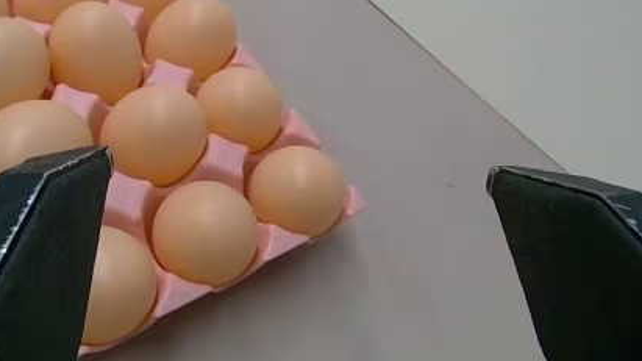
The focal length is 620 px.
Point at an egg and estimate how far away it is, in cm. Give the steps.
Position in the image: (203, 232)
Edge pixels: (152, 233), (256, 233)
Size in pixels = 256 - 152 = 104 px
True size: about 3.7 cm
Depth = focal length * true size / size in pixels = 620 * 3.7 / 104 = 22.1 cm
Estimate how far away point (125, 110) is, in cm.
24.3
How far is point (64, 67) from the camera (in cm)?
25.8
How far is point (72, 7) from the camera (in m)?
0.270
